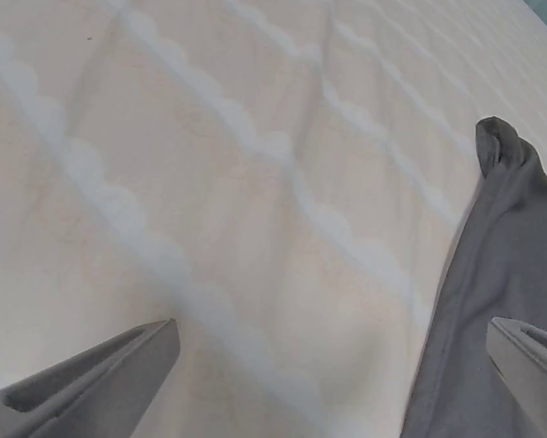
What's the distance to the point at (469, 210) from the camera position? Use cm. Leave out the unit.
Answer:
22.2
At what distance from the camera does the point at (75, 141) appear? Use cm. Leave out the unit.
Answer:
14.0
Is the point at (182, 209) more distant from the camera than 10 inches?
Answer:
Nope
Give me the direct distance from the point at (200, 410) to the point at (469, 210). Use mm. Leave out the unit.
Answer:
212
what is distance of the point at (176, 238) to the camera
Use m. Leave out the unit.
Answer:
0.144
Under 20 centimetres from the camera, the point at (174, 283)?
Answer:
Yep
